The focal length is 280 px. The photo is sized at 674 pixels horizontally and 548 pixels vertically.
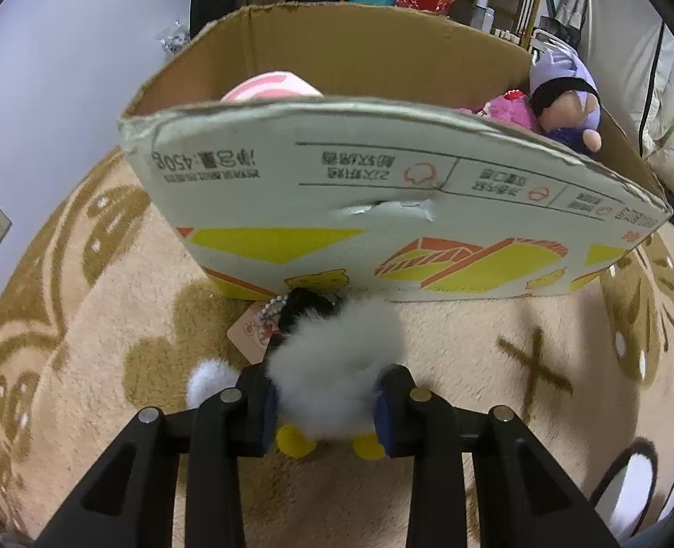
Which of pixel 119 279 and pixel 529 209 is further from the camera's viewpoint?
pixel 119 279

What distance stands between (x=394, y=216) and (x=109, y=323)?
0.168 meters

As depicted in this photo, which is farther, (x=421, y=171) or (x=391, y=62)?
(x=391, y=62)

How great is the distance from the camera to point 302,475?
0.104 m

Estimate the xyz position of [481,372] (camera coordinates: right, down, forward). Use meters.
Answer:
(0.080, 0.054, 0.133)

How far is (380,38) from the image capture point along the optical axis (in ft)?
0.426

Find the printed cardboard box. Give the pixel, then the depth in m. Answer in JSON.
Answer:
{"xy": [374, 192], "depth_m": 0.068}

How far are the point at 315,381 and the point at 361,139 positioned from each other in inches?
2.70

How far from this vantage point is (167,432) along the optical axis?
0.198ft

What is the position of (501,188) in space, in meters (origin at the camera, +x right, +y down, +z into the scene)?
(0.045, -0.023, 0.064)

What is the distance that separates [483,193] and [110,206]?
0.269m

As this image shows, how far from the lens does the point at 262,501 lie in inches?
3.71

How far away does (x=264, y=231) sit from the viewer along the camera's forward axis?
0.083 metres

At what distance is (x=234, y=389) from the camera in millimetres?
77

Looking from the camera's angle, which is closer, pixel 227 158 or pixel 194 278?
pixel 227 158

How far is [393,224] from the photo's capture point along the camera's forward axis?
0.265 feet

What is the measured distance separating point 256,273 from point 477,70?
201 millimetres

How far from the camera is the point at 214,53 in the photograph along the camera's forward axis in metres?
0.088
